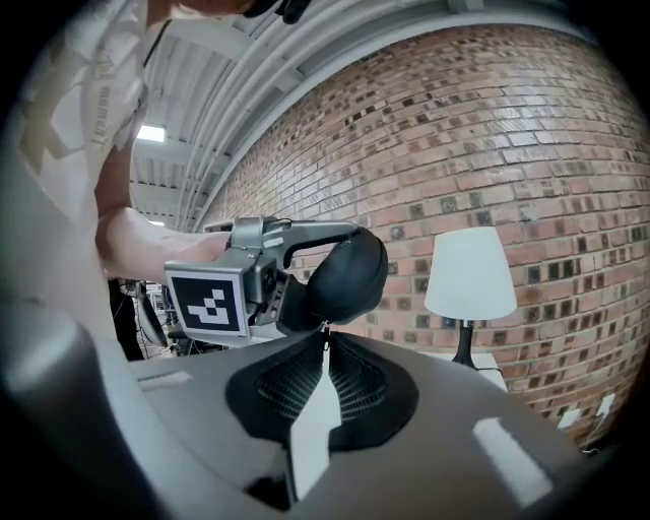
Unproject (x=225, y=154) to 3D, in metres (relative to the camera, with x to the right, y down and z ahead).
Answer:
(-1.678, -1.700, 1.969)

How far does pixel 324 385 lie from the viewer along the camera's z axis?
339mm

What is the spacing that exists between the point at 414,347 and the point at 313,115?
1.322 m

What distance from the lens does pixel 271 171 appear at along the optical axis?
1.010 m

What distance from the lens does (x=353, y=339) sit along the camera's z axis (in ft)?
0.316

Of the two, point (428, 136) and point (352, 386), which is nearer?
point (352, 386)

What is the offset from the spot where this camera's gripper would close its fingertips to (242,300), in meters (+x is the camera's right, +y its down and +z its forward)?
(-0.051, -0.025, -0.013)

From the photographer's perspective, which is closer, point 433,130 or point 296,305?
point 296,305

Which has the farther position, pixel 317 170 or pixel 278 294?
pixel 317 170

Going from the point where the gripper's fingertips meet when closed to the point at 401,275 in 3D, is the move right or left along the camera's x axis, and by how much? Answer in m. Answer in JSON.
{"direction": "right", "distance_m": 0.254}

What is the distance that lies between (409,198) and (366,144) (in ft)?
1.049

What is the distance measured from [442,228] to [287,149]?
1026 mm

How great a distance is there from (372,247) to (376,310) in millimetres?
456

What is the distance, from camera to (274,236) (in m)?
0.148

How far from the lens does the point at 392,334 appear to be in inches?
19.32

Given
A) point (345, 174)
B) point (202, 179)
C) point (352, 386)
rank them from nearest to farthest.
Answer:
1. point (352, 386)
2. point (345, 174)
3. point (202, 179)

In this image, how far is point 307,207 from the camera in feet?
2.501

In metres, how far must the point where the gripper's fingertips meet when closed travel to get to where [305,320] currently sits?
0.040

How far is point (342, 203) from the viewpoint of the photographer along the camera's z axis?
632mm

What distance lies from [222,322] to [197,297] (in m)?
0.026

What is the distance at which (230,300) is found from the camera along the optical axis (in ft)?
0.298

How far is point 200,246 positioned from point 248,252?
48mm

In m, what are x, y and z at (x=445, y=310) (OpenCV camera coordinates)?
(0.230, 0.103, 0.249)

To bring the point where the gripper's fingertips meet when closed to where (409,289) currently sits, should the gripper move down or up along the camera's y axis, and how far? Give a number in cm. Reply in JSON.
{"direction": "down", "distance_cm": 5.3}

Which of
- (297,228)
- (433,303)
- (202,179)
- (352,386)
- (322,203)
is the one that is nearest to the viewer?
(352,386)

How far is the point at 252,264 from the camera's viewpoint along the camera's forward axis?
0.102 meters

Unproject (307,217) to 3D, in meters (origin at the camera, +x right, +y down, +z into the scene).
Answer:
(-0.105, -0.204, 0.761)
